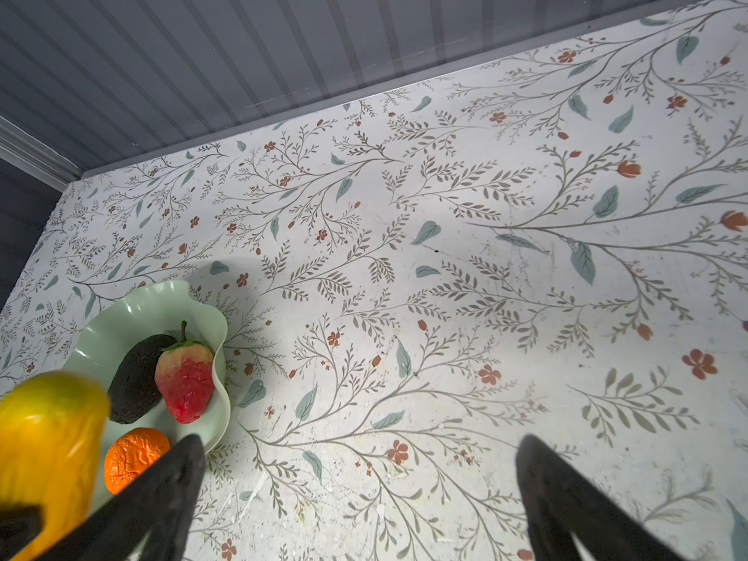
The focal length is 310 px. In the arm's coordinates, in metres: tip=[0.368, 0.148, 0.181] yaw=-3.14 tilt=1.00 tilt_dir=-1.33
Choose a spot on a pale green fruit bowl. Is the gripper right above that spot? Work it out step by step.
Pale green fruit bowl: at (151, 312)
Spot straight below the gripper: (435, 453)
Gap right in the image ≈ -0.280 m
Gap up in the image ≈ 0.126 m
Image right, in the arm's axes = (cos(yaw), sin(yaw)) = (cos(-3.14), sin(-3.14)) = (-1.000, -0.002)
Image up, in the arm's axes = (-sin(yaw), cos(yaw)) = (0.002, -1.000)
Move = gap right × image right + gap up × image up = -0.280 × (-1.000, -0.002) + 0.126 × (0.002, -1.000) = (0.280, -0.125) m
New position = tip + move = (0.368, 0.148) + (0.280, -0.125) = (0.648, 0.023) m
Distance to move = √(0.280² + (-0.125)²) = 0.307 m
Lined up (within 0.02 m)? 0.307 ≥ 0.02, so no
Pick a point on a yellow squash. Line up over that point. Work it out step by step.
Yellow squash: at (45, 429)
Spot straight below the gripper: (435, 453)
Gap right in the image ≈ -0.161 m
Gap up in the image ≈ 0.010 m
Image right, in the arm's axes = (cos(yaw), sin(yaw)) = (cos(-3.14), sin(-3.14)) = (-1.000, -0.002)
Image up, in the arm's axes = (-sin(yaw), cos(yaw)) = (0.002, -1.000)
Move = gap right × image right + gap up × image up = -0.161 × (-1.000, -0.002) + 0.010 × (0.002, -1.000) = (0.161, -0.010) m
New position = tip + move = (0.368, 0.148) + (0.161, -0.010) = (0.529, 0.138) m
Distance to move = √(0.161² + (-0.010)²) = 0.161 m
Lined up before moving (within 0.02 m)? 0.161 ≥ 0.02, so no
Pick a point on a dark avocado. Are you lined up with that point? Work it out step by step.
Dark avocado: at (135, 394)
Spot straight below the gripper: (435, 453)
Gap right in the image ≈ -0.278 m
Gap up in the image ≈ 0.049 m
Image right, in the arm's axes = (cos(yaw), sin(yaw)) = (cos(-3.14), sin(-3.14)) = (-1.000, -0.002)
Image up, in the arm's axes = (-sin(yaw), cos(yaw)) = (0.002, -1.000)
Move = gap right × image right + gap up × image up = -0.278 × (-1.000, -0.002) + 0.049 × (0.002, -1.000) = (0.278, -0.048) m
New position = tip + move = (0.368, 0.148) + (0.278, -0.048) = (0.646, 0.100) m
Distance to move = √(0.278² + (-0.048)²) = 0.282 m
Lined up (within 0.02 m)? 0.282 ≥ 0.02, so no
